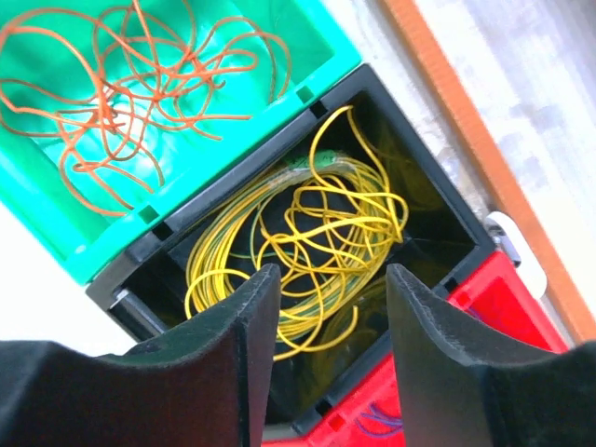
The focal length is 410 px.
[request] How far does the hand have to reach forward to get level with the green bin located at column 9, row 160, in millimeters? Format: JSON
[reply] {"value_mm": 62}
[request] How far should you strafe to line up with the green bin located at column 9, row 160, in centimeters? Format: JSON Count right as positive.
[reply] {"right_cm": -15.3}
